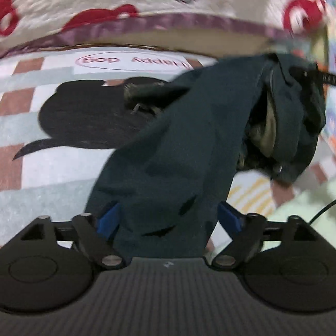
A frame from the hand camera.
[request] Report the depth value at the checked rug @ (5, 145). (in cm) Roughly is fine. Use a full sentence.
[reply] The camera sees the checked rug @ (5, 145) at a depth of 20 cm.
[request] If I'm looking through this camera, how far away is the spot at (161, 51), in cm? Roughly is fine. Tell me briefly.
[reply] The spot at (161, 51) is at a depth of 45 cm.
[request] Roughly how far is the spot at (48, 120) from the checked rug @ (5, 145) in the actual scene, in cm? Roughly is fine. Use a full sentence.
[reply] The segment joining the spot at (48, 120) and the checked rug @ (5, 145) has a length of 8 cm.
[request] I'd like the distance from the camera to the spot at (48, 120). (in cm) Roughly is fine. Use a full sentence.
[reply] From the lens, the spot at (48, 120) is about 24 cm away.
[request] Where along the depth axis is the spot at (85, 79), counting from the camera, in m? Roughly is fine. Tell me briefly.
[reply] The spot at (85, 79) sits 0.31 m from the camera.
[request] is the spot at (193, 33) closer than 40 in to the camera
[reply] Yes
